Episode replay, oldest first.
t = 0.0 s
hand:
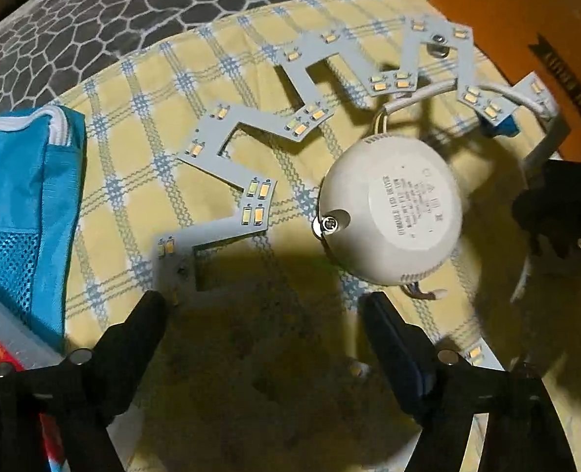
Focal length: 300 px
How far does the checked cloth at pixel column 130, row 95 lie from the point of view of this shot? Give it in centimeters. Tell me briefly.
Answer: The depth is 14.9 cm.
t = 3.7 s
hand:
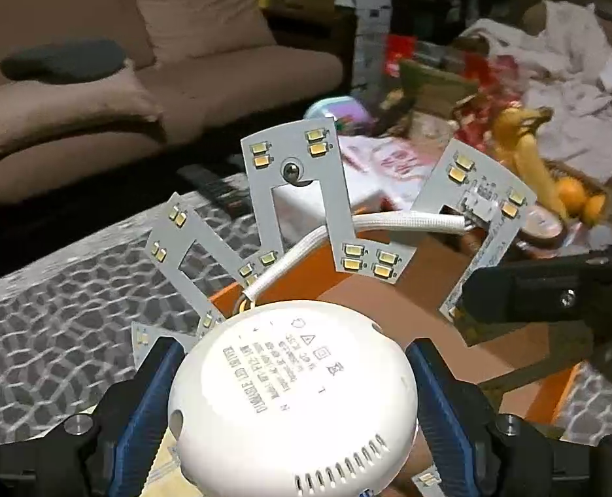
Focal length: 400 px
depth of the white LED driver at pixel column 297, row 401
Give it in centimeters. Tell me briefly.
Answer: 8.4 cm.
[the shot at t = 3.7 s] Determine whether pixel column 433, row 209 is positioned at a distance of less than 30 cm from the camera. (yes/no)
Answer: yes
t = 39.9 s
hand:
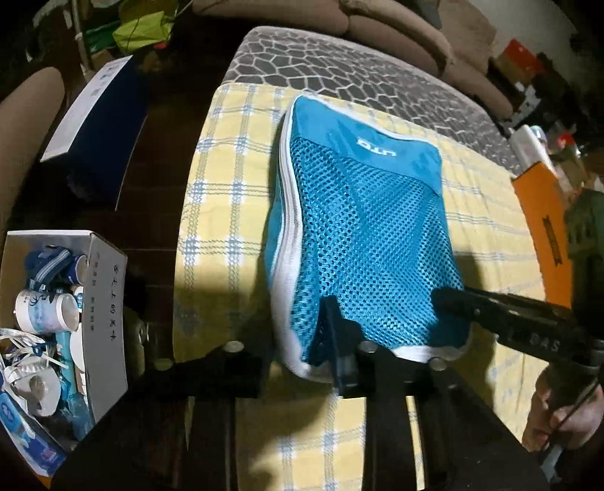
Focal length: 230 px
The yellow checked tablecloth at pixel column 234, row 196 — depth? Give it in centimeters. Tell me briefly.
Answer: Approximately 15.8 cm.
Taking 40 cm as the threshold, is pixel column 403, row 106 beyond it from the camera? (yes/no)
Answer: no
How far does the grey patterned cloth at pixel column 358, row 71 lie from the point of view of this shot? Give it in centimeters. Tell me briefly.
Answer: Looks like 28.9 cm.
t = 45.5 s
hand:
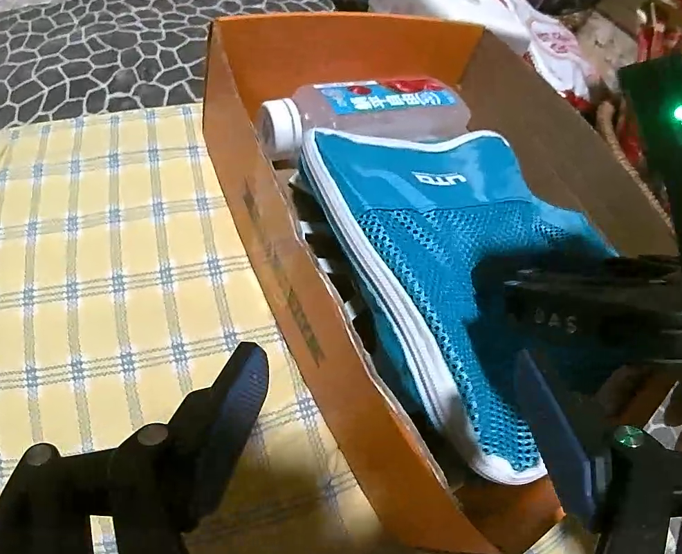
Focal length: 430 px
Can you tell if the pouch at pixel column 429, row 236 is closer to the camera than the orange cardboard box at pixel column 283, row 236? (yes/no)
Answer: no
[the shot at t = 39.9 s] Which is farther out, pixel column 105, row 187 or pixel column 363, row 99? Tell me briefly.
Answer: I'd go with pixel column 105, row 187.
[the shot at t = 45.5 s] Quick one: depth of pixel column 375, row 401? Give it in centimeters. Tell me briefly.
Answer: The depth is 13.8 cm.
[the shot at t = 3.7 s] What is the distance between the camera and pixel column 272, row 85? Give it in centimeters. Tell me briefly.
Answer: That's 124.0 cm.
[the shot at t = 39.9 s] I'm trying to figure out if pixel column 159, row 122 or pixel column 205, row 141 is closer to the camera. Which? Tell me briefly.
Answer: Pixel column 205, row 141 is nearer the lens.
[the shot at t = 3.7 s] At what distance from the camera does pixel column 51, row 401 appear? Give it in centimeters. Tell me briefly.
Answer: Close to 34.6 cm.
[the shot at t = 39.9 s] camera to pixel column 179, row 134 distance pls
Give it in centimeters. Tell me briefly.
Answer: Maybe 62.7 cm.
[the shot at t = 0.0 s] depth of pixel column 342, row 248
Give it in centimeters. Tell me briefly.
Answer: The depth is 12.2 cm.
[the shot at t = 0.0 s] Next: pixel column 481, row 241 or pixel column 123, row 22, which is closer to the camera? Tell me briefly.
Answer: Looks like pixel column 481, row 241.
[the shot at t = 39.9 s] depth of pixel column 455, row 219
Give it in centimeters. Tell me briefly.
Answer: 21.5 cm or so.
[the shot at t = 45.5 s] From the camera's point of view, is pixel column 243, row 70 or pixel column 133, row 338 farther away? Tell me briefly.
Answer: The more distant is pixel column 243, row 70.
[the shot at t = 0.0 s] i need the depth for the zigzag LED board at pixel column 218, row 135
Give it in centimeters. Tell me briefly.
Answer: Roughly 14.3 cm.
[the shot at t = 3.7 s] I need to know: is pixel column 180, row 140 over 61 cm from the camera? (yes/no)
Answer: yes
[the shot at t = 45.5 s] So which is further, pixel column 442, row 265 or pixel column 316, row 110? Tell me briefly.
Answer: The farther one is pixel column 316, row 110.
